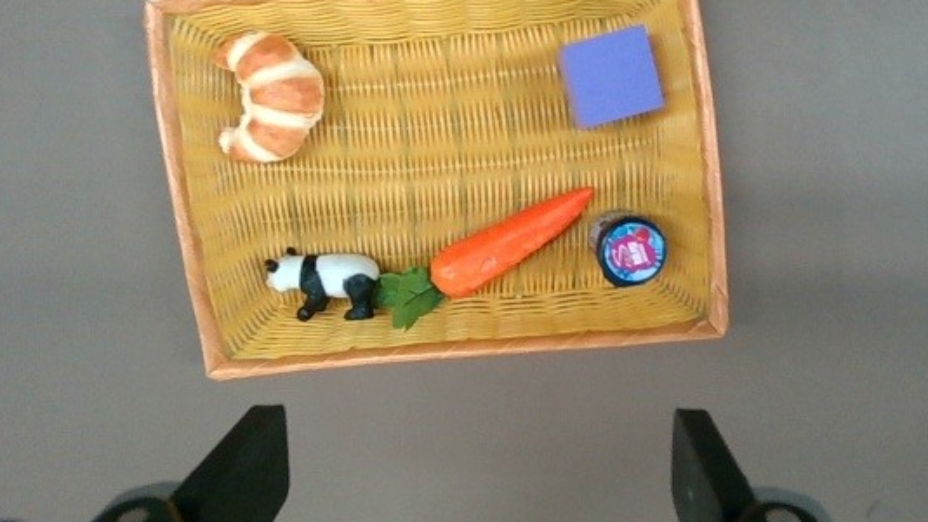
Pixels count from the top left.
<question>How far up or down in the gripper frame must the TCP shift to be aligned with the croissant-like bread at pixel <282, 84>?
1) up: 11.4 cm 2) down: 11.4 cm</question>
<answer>1</answer>
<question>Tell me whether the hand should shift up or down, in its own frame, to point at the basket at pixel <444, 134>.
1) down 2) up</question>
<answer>2</answer>
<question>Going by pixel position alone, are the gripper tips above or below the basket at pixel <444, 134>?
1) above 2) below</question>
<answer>2</answer>
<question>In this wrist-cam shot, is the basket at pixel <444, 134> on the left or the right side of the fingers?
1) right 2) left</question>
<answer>2</answer>
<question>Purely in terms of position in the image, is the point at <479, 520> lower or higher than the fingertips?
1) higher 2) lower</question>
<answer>2</answer>
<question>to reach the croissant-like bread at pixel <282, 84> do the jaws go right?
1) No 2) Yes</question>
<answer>1</answer>
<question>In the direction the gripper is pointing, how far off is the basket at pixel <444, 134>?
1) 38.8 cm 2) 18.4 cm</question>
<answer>1</answer>
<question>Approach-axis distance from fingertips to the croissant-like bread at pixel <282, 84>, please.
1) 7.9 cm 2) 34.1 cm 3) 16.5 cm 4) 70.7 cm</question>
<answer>2</answer>
